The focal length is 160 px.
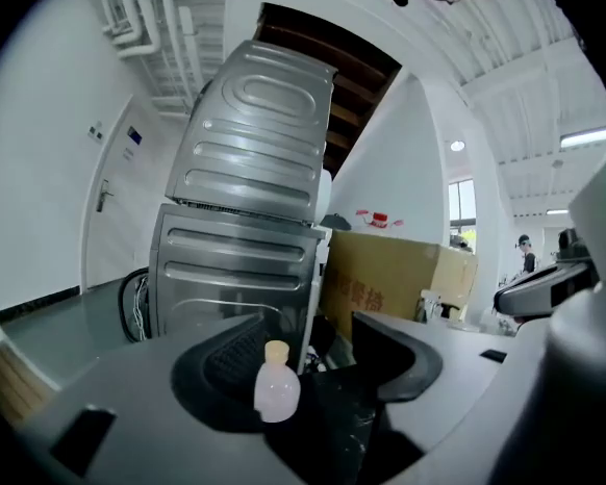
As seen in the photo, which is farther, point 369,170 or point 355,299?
point 369,170

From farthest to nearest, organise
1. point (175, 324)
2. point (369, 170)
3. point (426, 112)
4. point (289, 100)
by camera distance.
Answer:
1. point (369, 170)
2. point (426, 112)
3. point (289, 100)
4. point (175, 324)

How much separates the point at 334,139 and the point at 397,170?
0.778m

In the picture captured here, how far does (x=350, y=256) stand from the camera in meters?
0.653

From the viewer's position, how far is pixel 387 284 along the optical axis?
0.457m

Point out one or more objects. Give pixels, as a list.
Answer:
- bottle (276, 385)

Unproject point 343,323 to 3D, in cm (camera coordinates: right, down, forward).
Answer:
(17.2, 35.4, 63.4)

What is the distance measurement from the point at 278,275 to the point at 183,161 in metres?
0.444

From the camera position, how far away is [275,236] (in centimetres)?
46.5

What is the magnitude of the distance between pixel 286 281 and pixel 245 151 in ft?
1.389

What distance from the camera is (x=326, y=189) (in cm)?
55.5

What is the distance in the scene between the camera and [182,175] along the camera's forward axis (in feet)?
1.202

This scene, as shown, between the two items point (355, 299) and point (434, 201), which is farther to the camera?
point (434, 201)

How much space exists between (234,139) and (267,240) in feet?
1.084

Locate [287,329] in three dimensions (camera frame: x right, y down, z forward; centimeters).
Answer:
(-5.2, 29.1, 49.0)

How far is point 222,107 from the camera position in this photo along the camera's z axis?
1.253 feet

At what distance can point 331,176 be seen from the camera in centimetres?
186.0

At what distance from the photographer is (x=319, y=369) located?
71.1 centimetres
